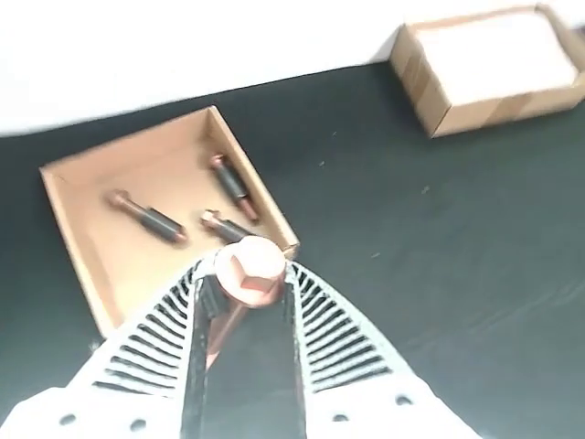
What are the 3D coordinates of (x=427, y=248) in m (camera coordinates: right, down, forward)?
(0.133, 0.032, 0.386)

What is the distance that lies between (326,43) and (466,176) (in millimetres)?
203

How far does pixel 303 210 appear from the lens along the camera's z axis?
0.389 m

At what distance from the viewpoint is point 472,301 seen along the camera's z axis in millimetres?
368

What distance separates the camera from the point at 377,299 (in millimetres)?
357

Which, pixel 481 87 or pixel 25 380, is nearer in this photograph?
pixel 25 380

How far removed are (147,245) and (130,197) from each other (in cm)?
5.2

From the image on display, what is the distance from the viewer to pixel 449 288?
37.0 cm

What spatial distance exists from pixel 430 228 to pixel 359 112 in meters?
0.148

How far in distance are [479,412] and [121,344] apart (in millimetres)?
328

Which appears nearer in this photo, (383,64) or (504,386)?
(504,386)

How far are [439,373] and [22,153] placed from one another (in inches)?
16.81

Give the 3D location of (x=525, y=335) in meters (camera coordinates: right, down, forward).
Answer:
(0.209, 0.104, 0.360)

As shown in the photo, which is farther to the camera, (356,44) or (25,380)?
(356,44)

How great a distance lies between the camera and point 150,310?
0.345 feet

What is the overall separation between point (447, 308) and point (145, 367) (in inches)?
12.88

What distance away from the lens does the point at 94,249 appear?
0.357 m

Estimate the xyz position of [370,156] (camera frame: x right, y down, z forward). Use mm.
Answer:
(90, -59, 427)

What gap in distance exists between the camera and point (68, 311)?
34.3 cm

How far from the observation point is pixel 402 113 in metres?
0.462

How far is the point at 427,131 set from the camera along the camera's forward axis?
0.453m
